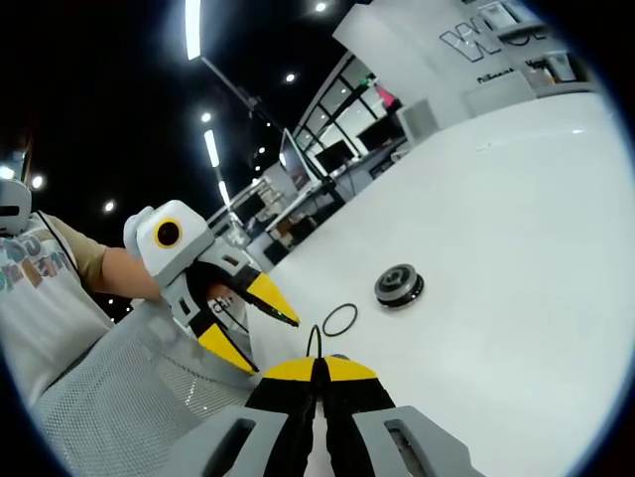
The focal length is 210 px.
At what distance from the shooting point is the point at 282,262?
0.604 metres

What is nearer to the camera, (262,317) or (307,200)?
(262,317)

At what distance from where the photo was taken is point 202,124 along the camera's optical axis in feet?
6.929

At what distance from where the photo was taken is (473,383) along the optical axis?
0.246ft

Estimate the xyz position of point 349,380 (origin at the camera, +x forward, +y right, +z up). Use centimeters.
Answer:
(7.6, 1.2, -5.3)

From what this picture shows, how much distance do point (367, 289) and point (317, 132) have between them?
464.8 centimetres

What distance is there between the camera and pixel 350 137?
3.583 meters

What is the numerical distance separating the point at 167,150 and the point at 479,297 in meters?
3.216

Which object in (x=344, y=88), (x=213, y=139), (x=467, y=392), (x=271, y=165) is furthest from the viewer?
(x=271, y=165)

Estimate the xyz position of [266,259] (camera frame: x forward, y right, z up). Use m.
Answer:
(3.595, -0.939, -0.131)

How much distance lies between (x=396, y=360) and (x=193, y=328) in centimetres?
15.4

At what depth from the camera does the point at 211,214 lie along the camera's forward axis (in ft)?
15.352

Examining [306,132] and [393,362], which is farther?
[306,132]

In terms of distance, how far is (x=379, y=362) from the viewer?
0.135m

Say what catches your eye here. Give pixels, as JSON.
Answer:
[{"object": "ring", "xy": [340, 319]}]

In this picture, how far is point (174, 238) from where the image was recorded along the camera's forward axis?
0.160 m

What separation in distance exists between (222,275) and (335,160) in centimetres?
261.1

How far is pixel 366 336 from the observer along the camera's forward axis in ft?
0.549
